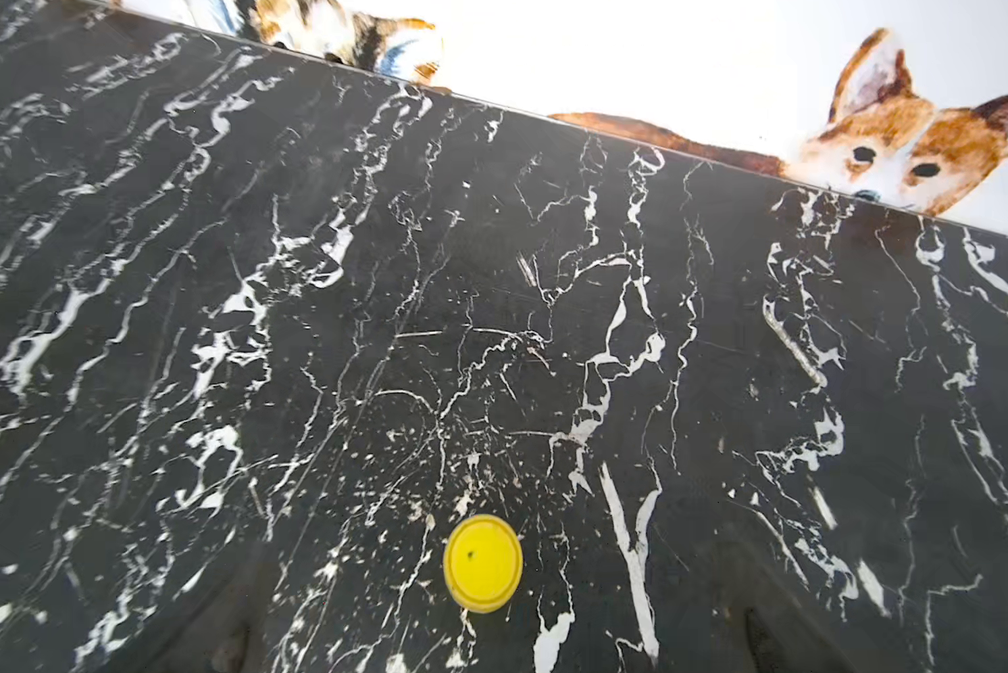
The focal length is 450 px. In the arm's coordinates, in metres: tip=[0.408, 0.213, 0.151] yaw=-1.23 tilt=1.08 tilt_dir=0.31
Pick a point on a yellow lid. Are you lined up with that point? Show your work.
Yellow lid: at (482, 552)
Where the gripper would land, going straight down: (484, 602)
Gap right in the picture ≈ -0.002 m
Gap up in the picture ≈ 0.016 m
Picture right, in the arm's axes = (cos(yaw), sin(yaw)) = (cos(-1.23), sin(-1.23)) = (0.334, -0.942)
Picture up, in the arm's axes = (-sin(yaw), cos(yaw)) = (0.942, 0.334)
Move = gap right * picture right + gap up * picture up = -0.002 * (0.334, -0.942) + 0.016 * (0.942, 0.334) = (0.014, 0.007) m
Goal = tip + move = (0.408, 0.213) + (0.014, 0.007) = (0.422, 0.220) m
Length of the move = sqrt(0.014^2 + 0.007^2) = 0.016 m
Lined up (within 0.02 m)? 0.016 < 0.02, so yes
